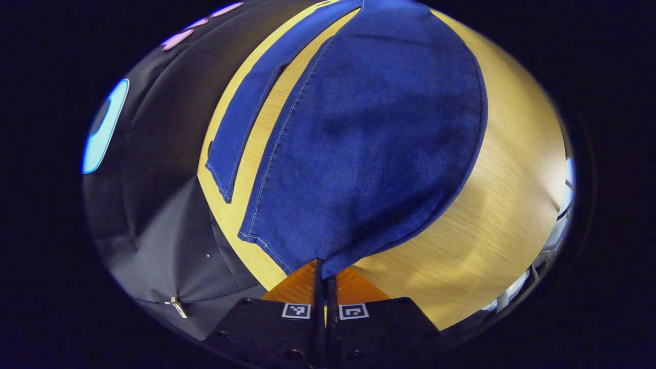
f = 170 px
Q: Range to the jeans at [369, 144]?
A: From the viewpoint of this photo, the jeans at [369, 144] is 121 mm away.
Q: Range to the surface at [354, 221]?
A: From the viewpoint of this photo, the surface at [354, 221] is 128 mm away.
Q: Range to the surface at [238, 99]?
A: From the viewpoint of this photo, the surface at [238, 99] is 279 mm away.
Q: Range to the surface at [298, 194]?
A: From the viewpoint of this photo, the surface at [298, 194] is 166 mm away.
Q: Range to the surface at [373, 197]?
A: From the viewpoint of this photo, the surface at [373, 197] is 120 mm away.
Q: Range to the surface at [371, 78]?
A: From the viewpoint of this photo, the surface at [371, 78] is 112 mm away.
